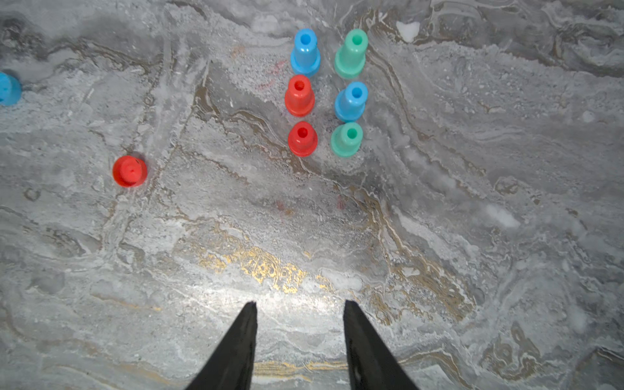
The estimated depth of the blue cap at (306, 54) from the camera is 6.7 inches.
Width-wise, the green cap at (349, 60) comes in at 0.9 inches.
